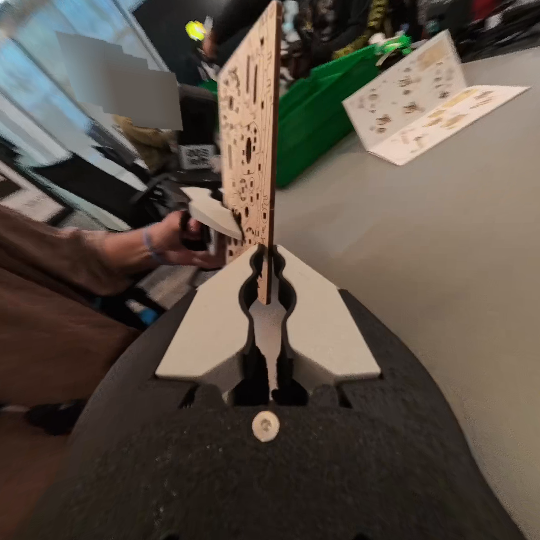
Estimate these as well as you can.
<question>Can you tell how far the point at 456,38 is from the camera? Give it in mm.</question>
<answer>422 mm</answer>
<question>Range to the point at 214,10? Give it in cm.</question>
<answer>274.4 cm</answer>
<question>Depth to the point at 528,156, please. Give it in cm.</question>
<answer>22.5 cm</answer>
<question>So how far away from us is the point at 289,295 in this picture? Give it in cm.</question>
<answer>10.0 cm</answer>
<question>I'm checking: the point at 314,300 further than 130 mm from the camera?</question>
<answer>no</answer>
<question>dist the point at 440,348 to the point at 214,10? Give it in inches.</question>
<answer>164.7 in</answer>
